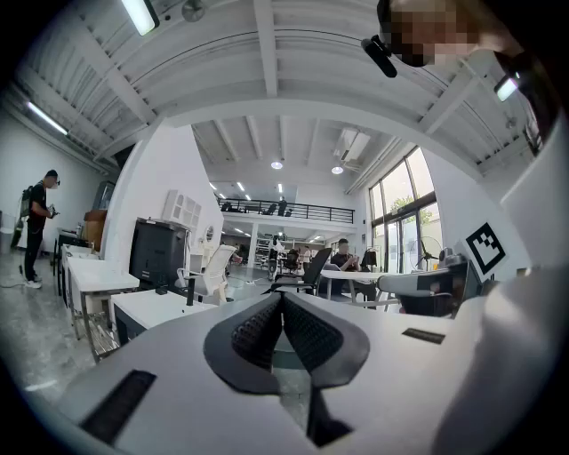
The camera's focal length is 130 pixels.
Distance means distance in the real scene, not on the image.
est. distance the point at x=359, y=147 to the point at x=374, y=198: 2.41 m
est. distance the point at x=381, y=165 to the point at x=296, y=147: 3.84 m
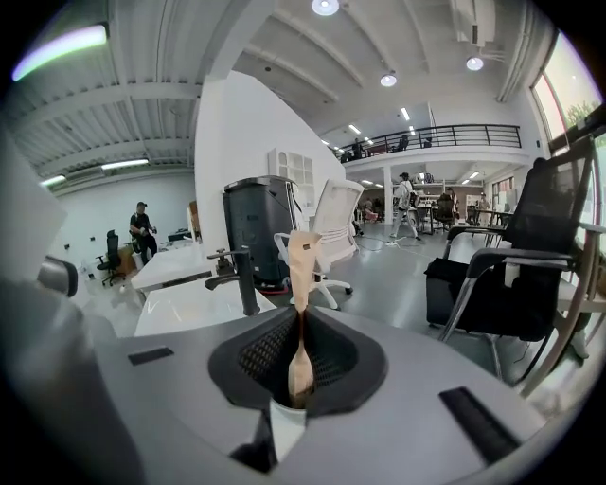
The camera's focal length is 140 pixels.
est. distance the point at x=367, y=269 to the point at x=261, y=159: 2.41 m
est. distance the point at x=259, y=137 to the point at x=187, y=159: 2.44 m
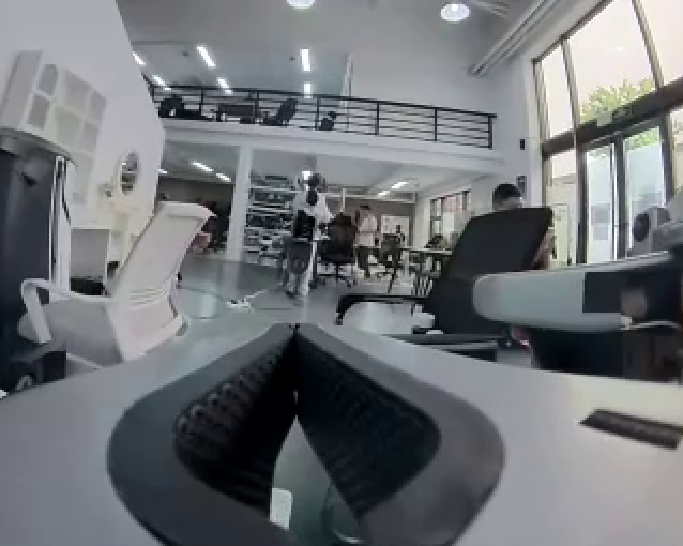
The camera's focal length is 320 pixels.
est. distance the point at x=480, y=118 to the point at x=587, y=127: 2.28 m
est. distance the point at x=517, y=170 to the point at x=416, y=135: 2.00 m
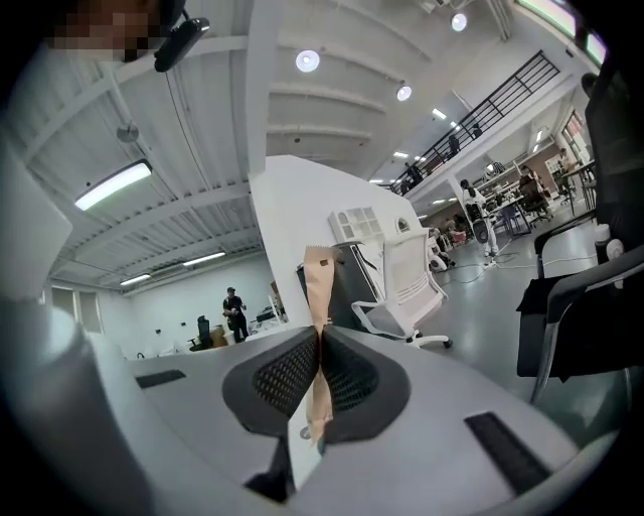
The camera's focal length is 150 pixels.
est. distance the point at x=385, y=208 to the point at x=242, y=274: 4.52 m
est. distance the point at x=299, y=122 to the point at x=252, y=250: 4.67 m
